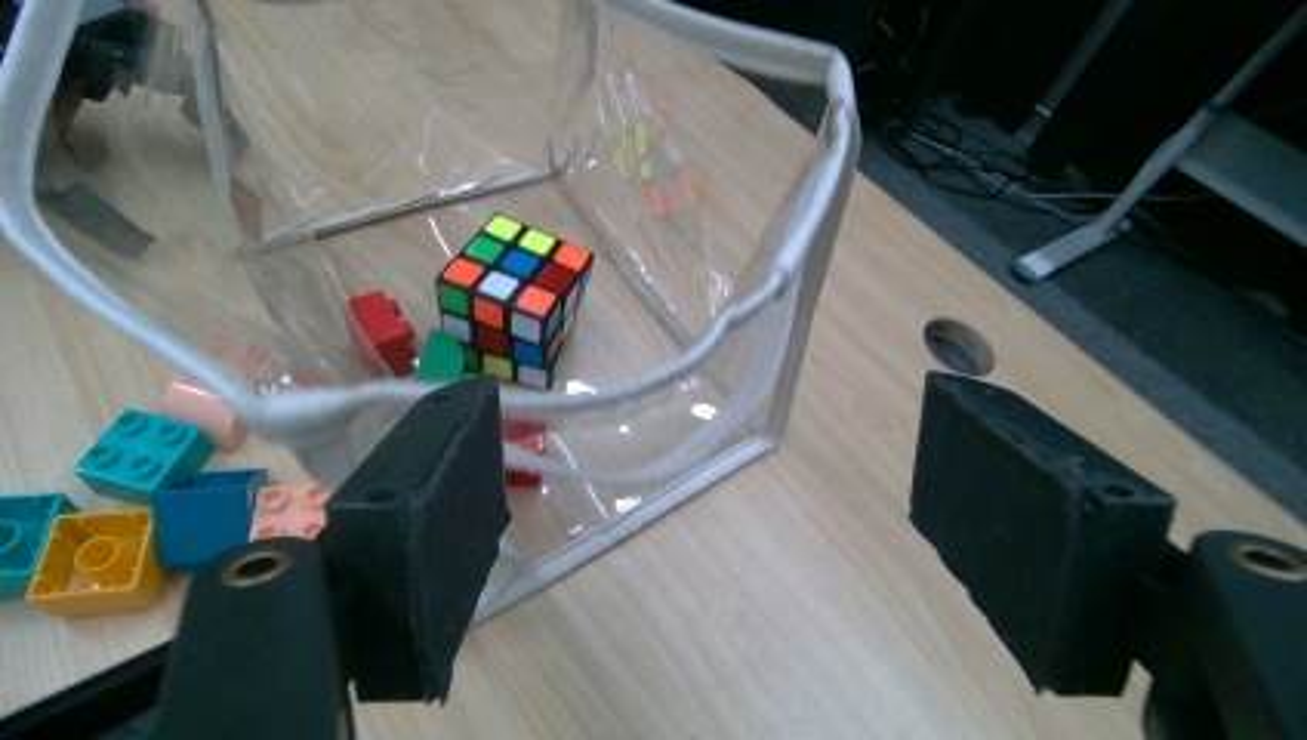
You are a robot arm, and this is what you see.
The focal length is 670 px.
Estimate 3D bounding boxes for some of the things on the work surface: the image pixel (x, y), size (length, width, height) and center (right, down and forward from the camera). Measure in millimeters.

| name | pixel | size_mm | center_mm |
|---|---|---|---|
| orange toy brick | [90, 562] | [40, 34, 23] | [-200, 73, 246] |
| blue toy brick | [140, 454] | [37, 33, 24] | [-204, 39, 271] |

